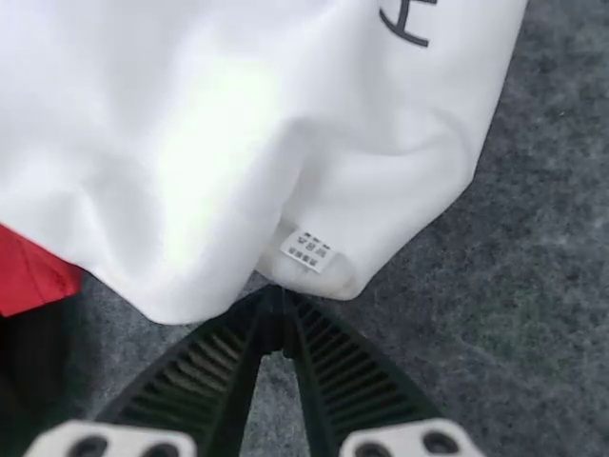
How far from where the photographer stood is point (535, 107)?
0.13 m

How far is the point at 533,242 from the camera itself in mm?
127

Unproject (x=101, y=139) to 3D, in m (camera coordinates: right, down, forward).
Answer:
(-0.044, -0.019, 0.096)

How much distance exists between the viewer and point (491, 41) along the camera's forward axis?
3.80 inches

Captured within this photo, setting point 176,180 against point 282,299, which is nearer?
point 176,180

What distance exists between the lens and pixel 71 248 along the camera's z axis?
9.9 centimetres

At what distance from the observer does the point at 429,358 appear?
130mm

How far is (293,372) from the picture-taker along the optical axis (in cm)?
13.7

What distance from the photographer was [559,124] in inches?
5.04

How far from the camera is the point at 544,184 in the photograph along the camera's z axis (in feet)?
0.42

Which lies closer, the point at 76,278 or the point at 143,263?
the point at 143,263

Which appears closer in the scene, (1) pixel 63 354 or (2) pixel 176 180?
(2) pixel 176 180

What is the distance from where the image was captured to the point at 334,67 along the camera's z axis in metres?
0.09

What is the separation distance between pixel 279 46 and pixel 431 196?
0.164ft

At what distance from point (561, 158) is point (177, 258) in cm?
11.2

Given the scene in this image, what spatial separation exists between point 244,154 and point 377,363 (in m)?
0.05

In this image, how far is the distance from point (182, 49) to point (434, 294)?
0.10m

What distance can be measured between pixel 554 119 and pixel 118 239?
12.4 cm

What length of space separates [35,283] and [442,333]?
0.14 meters

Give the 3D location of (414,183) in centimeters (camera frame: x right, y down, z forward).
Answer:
(2.7, -1.0, 10.3)

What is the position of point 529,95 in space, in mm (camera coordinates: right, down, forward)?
(68, -39, 130)
